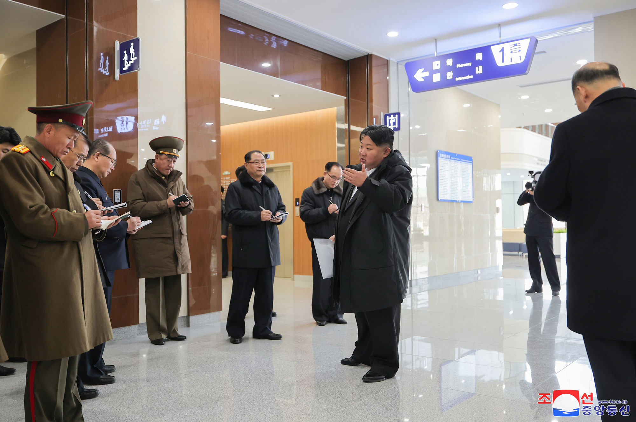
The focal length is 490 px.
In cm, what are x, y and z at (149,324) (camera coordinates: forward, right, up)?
(434, -149, -101)

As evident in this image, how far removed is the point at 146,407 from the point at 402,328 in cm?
283

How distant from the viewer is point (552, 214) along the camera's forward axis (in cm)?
196

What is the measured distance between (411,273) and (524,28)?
12.8 ft

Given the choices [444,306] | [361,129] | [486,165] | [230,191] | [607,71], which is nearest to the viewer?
[607,71]

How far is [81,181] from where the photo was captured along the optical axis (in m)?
3.09

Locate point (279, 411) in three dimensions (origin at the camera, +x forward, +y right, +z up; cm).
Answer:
(263, -21, -108)

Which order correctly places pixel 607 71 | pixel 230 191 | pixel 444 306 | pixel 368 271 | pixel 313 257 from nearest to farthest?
pixel 607 71
pixel 368 271
pixel 230 191
pixel 313 257
pixel 444 306

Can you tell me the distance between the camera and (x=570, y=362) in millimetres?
3533

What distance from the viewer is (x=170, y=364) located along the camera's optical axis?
11.9ft

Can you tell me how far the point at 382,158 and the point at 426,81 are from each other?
3801mm

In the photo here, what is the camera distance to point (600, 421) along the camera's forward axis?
96.3 inches

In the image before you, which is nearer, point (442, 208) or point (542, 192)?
point (542, 192)

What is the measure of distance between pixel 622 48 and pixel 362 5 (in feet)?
10.3

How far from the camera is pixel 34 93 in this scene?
5000 millimetres

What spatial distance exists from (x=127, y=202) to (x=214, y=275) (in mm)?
1407

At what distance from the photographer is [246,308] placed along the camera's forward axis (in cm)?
432

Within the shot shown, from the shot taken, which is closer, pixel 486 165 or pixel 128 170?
pixel 128 170

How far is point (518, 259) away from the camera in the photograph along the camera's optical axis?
14820mm

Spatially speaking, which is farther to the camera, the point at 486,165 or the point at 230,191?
the point at 486,165

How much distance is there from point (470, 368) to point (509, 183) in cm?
2351

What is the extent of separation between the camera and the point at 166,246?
172 inches

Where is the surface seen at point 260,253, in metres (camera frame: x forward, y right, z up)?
(4.29, -0.50, -0.37)
